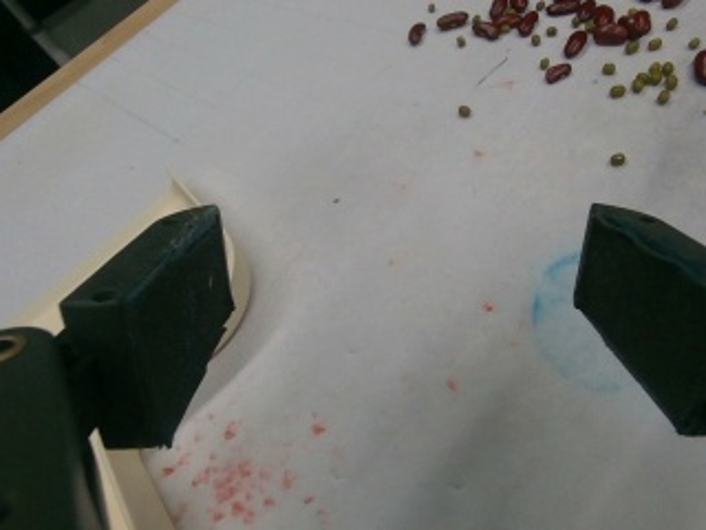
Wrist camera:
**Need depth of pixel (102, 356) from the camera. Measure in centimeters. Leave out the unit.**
7.3

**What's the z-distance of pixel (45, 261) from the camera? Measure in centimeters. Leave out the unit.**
25.4

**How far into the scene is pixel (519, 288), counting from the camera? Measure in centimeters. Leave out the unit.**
15.9

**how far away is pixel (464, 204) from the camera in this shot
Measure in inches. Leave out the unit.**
7.3

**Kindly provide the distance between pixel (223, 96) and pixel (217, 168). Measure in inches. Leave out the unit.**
2.5

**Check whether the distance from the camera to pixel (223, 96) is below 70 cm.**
Yes

